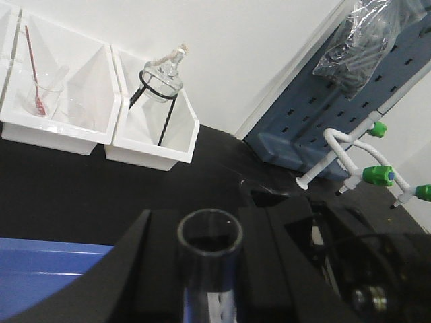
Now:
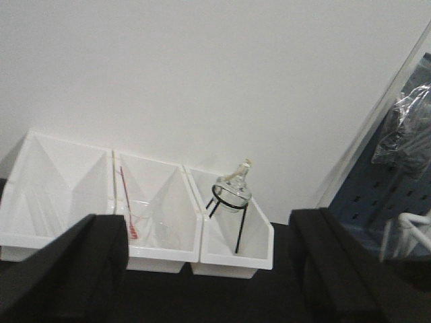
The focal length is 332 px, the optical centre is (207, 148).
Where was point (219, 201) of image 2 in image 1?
[145, 87]
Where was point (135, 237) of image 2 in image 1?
[42, 112]
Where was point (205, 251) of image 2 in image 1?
[120, 134]
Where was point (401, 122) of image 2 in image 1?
[351, 33]
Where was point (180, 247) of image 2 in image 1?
[94, 129]
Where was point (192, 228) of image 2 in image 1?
[108, 109]
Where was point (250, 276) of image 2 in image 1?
[168, 169]
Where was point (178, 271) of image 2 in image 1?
[88, 153]
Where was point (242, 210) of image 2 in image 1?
[170, 101]
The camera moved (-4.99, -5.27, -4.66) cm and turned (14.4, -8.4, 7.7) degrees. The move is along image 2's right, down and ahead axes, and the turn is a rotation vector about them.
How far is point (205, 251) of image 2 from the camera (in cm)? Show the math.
In image 1: (120, 134)
Lens distortion: small
Without the rotation = (120, 134) rotated by (-14.4, 8.4, -7.7) degrees = (174, 226)
Parallax in x = 174 − 205 = -31 px
Pixels from centre = 174 − 207 = -33 px
Depth = (focal length × move right − pixels from centre × move ahead) / parallax = (332 × (-4.99) − (-33) × (-4.66)) / (-31) = (-1656.68 − 153.78) / (-31) = -1810.46 / (-31) = 58.4 cm
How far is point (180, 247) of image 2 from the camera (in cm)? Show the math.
In image 1: (94, 129)
Lens distortion: small
Without the rotation = (94, 129) rotated by (-14.4, 8.4, -7.7) degrees = (148, 224)
Parallax in x = 148 − 180 = -32 px
Pixels from centre = 148 − 207 = -59 px
Depth = (focal length × move right − pixels from centre × move ahead) / parallax = (332 × (-4.99) − (-59) × (-4.66)) / (-32) = (-1656.68 − 274.94) / (-32) = -1931.62 / (-32) = 60.4 cm
